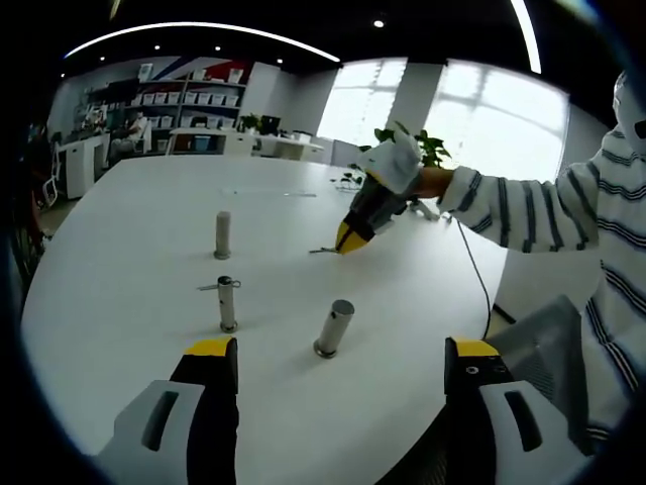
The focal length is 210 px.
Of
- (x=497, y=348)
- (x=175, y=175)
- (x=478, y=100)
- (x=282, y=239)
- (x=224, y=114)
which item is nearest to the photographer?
(x=497, y=348)

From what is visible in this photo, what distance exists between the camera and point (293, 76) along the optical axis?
421.5 centimetres

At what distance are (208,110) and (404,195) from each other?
5.263m

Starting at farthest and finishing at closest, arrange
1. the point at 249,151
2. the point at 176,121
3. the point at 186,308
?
the point at 176,121 > the point at 249,151 > the point at 186,308

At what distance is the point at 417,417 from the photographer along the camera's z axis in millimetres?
147

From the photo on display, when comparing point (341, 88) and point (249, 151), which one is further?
point (341, 88)

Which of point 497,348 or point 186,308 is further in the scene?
point 497,348

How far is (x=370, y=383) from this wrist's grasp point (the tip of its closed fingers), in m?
0.101

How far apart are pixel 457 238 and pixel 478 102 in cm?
227.9

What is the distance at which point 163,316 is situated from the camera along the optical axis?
0.158 m

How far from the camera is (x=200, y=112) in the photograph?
3318 millimetres

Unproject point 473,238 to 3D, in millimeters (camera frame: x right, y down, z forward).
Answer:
(642, -38, 861)

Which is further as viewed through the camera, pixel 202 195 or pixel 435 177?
pixel 202 195

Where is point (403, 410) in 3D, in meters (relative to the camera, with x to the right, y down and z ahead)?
(0.063, 0.157, 0.154)

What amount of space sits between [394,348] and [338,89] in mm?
4581

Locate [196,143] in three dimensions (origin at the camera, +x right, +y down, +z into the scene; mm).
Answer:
(-3019, -2202, 3443)

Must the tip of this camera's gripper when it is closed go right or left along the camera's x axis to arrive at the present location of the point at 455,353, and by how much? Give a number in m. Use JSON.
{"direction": "right", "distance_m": 0.056}

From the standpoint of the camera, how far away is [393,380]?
0.605ft

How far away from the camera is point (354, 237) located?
323 millimetres

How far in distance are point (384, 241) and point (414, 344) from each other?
0.919 feet

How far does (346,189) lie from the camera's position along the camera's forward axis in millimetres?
838

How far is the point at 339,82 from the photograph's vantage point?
3.399 m

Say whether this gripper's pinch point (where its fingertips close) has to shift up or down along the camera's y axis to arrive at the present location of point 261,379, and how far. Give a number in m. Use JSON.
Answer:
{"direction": "down", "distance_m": 0.056}

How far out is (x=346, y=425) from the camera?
0.133 meters

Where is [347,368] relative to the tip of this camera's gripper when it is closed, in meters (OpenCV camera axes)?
(0.007, 0.061, 0.072)

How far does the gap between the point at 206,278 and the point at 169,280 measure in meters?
0.052

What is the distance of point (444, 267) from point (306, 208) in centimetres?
36.8
